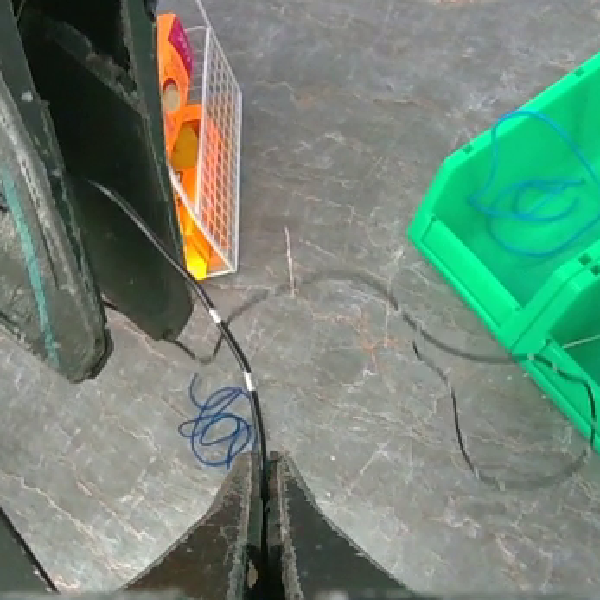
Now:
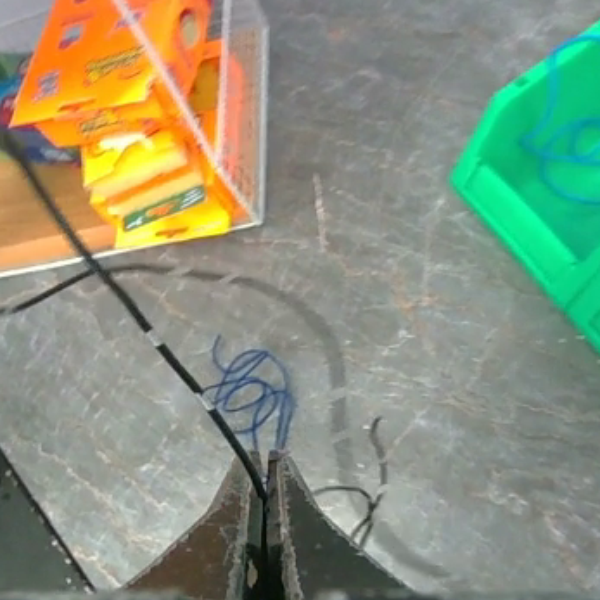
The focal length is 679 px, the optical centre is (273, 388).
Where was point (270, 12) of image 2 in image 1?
[243, 80]
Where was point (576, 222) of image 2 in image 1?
[520, 272]
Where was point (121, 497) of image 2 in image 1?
[102, 527]
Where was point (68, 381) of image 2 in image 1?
[51, 417]
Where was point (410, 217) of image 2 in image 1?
[372, 266]
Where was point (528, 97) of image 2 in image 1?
[473, 163]
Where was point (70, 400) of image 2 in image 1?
[52, 435]
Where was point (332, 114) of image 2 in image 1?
[301, 173]
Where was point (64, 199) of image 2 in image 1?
hidden
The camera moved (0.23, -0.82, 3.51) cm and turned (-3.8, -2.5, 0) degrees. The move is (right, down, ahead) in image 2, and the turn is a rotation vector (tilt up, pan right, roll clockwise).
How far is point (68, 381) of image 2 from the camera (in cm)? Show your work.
Same point in image 1: (51, 417)
Lens distortion: small
Without the rotation = (51, 417) rotated by (3.8, 2.5, 0) degrees = (83, 372)
Shift in x = 83 - 68 = 15 px
Pixels from centre = 83 - 273 = -190 px
Depth = (focal length * move right - pixels from centre * move ahead) / shift = (679 * 0.23 - (-190) * 3.51) / 15 = (156.17 - (-666.9)) / 15 = 823.07 / 15 = 54.9 cm
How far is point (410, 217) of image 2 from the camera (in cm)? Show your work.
Same point in image 1: (372, 266)
Lens distortion: small
Without the rotation = (372, 266) rotated by (3.8, 2.5, 0) degrees = (404, 218)
Shift in x = 404 - 410 = -6 px, too small to triangulate
Estimated depth ~ 48.5 cm
